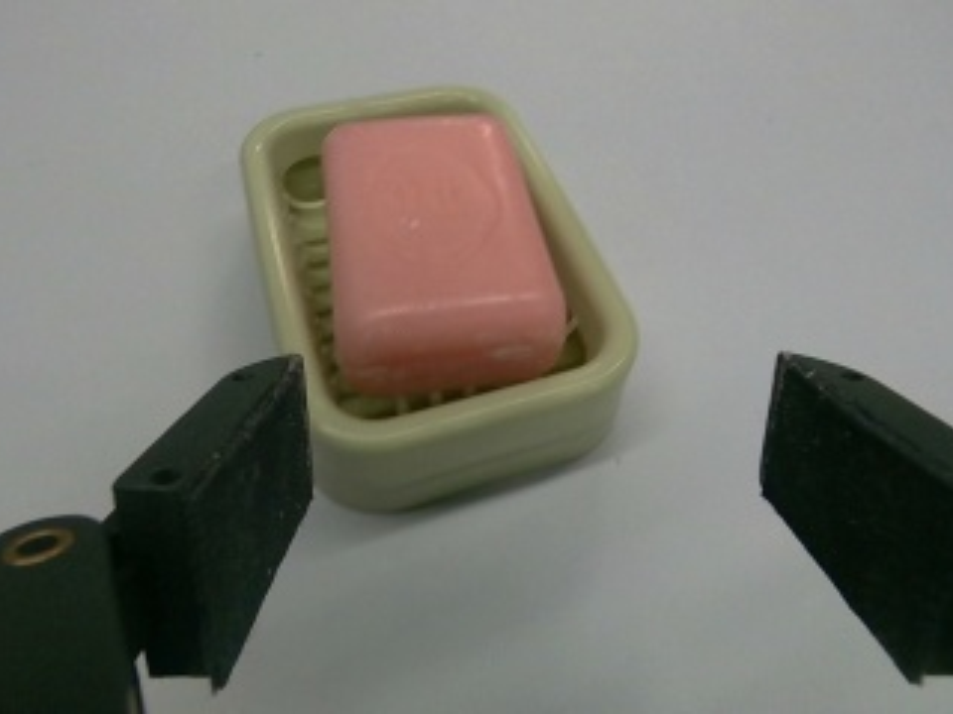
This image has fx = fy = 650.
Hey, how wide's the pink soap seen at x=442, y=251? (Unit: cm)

5.1 centimetres

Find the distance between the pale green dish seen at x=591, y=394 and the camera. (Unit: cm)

14.8 centimetres

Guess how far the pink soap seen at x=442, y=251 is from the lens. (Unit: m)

0.152 metres

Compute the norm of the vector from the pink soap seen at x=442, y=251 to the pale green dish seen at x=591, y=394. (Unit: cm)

4.8 centimetres

